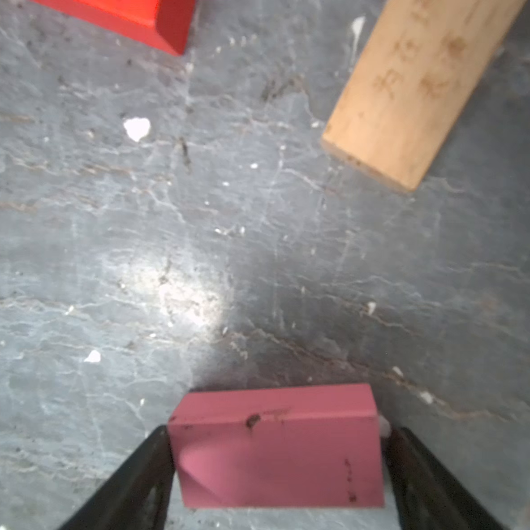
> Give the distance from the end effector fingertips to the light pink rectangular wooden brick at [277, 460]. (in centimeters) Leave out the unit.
1.3
